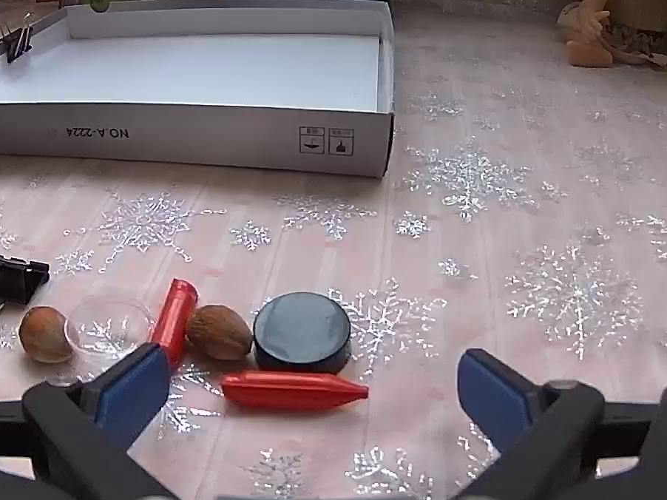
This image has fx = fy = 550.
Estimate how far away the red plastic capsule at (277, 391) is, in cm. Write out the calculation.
Real span ≈ 4.6 cm
Edges: (220, 389), (368, 396)
Span in the image = √((368 - 220)² + (396 - 389)²) = 148 px
Distance from the camera = focal length · real span / span in the image = 550 · 4.6 / 148 = 17.1 cm
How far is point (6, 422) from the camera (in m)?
0.076
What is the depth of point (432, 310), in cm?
20.1
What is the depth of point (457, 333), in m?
0.191
